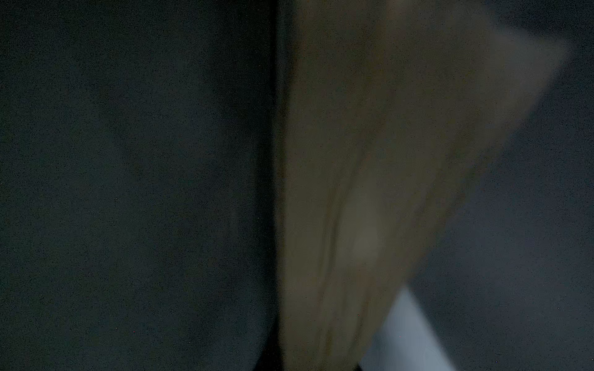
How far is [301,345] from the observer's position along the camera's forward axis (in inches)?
2.91

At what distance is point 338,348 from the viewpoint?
0.09 m

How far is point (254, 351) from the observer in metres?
0.09

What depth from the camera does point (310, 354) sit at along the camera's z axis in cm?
7.3
